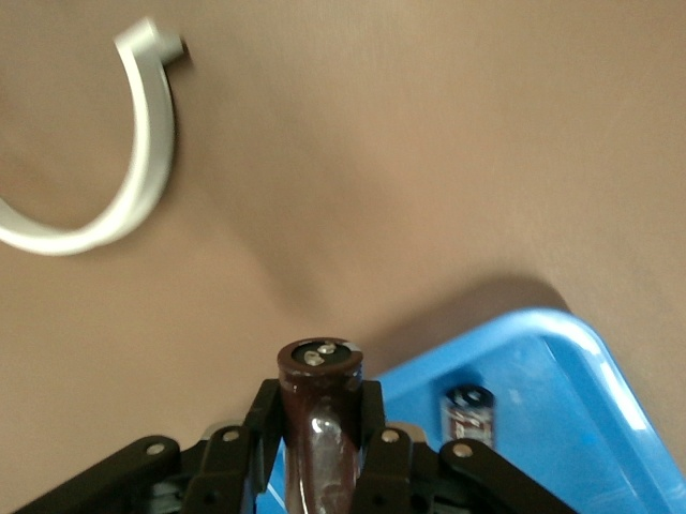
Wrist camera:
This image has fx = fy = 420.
| the brown capacitor at (318, 412) depth (millimeters) | 137 |
| camera depth of the point at (624, 49) (millimeters) | 198 |
| the point at (10, 258) distance from the brown capacitor at (318, 412) (millimeters) | 281 |
| spatial distance the point at (243, 397) to the point at (423, 281) (millimeters) | 148 |
| the point at (401, 303) distance from viewpoint (millimeters) | 248 |
| farther from lens, the point at (263, 185) or the point at (10, 258) | point at (10, 258) |
